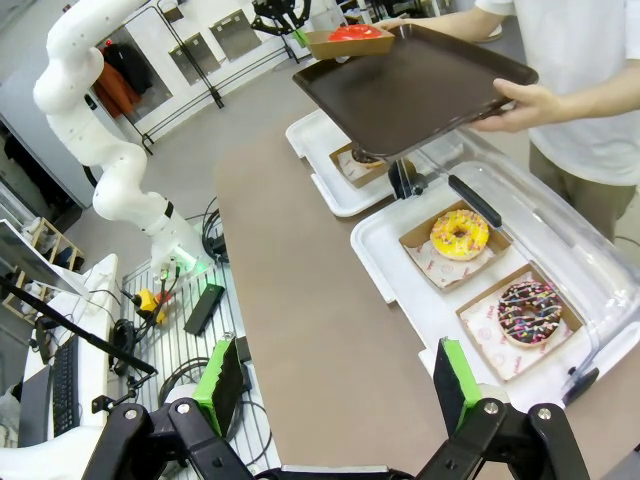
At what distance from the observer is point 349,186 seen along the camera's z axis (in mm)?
774

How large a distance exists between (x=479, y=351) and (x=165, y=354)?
0.795 metres

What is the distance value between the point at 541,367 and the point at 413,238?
300 mm

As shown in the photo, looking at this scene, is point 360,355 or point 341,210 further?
point 341,210

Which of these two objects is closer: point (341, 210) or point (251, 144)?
point (341, 210)

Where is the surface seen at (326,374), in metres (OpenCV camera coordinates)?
(0.009, 0.198, 0.545)

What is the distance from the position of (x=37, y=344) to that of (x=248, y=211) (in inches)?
41.61

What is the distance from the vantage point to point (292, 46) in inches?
151.30

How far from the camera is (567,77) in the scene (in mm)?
464

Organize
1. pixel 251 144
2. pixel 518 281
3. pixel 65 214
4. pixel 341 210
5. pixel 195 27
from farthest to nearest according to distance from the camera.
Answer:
pixel 65 214, pixel 195 27, pixel 251 144, pixel 341 210, pixel 518 281

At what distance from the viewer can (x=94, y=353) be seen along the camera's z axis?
93.0cm

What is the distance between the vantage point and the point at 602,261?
430 millimetres

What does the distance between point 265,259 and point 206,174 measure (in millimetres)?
2452

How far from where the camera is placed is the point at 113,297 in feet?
3.593

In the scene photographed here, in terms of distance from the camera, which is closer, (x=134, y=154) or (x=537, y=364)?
(x=537, y=364)

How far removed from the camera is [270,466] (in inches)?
24.36

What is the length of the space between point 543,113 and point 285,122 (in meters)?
0.842

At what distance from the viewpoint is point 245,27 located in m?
3.637

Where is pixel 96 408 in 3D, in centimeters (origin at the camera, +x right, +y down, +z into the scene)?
(-60.5, 43.3, 78.0)

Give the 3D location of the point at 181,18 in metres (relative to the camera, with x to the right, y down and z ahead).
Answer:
(-1.563, -2.573, 3.291)

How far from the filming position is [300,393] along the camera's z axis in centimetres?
54.1

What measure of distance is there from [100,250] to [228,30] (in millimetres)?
2802

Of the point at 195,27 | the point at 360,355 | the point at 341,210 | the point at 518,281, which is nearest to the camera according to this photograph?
the point at 518,281
